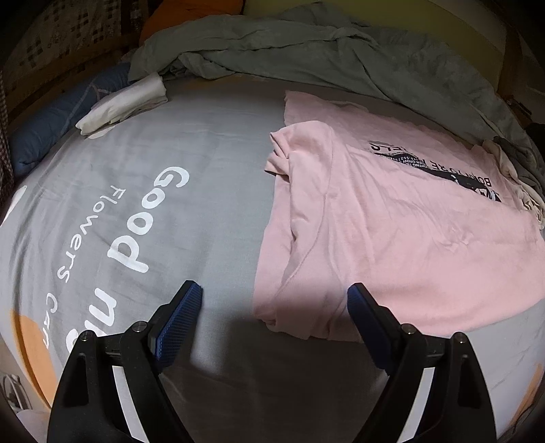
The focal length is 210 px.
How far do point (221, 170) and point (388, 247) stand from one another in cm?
14.3

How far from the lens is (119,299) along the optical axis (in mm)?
97

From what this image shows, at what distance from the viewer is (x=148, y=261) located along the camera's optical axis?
0.115m

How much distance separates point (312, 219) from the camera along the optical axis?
0.392ft

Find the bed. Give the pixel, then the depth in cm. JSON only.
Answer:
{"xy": [204, 164], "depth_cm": 17.7}

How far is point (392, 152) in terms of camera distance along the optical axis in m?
0.211

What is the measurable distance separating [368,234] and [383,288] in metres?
0.035

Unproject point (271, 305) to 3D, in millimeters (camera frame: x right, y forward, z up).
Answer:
(0, 102, -40)

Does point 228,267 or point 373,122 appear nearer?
point 228,267

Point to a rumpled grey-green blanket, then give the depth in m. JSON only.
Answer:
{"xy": [307, 58], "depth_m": 0.395}

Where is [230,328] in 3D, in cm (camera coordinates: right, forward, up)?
(-2.1, 9.7, -5.2)

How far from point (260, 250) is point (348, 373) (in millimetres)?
88

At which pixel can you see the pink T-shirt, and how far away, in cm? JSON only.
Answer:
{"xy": [392, 239], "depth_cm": 12.1}

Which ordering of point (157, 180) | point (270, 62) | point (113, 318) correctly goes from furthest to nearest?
point (270, 62), point (157, 180), point (113, 318)

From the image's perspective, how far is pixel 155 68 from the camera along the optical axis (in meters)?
0.377

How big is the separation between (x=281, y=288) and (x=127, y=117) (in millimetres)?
385

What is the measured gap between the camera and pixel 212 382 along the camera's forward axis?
0.256ft

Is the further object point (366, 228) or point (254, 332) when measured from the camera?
point (366, 228)

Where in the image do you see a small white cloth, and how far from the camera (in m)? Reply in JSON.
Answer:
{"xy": [126, 102], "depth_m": 0.244}

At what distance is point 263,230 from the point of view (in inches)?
5.34

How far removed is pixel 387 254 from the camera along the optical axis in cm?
11.6
